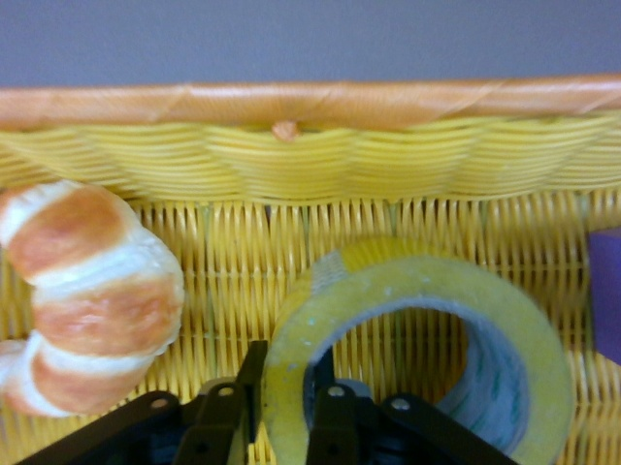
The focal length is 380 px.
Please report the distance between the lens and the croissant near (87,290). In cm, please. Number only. 13.2
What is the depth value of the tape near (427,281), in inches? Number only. 5.2
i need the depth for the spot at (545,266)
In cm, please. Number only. 17.8
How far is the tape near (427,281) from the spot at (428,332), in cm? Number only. 6.5
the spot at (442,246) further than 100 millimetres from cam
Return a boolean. true
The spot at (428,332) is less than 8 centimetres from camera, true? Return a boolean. false
